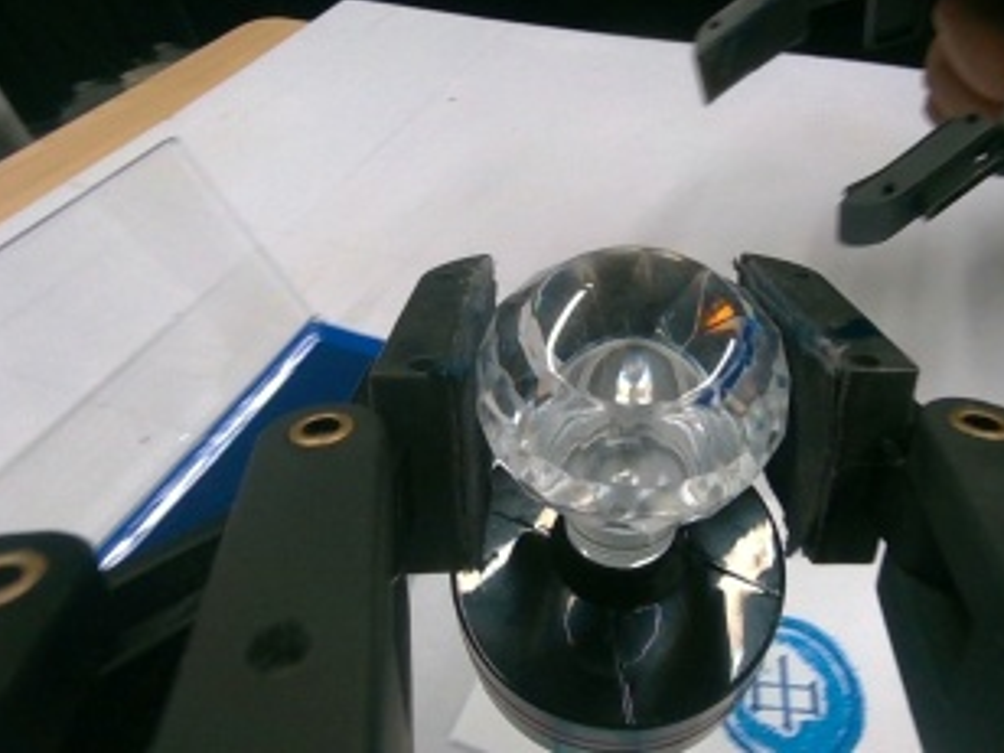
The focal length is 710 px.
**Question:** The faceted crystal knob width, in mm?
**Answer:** about 39 mm

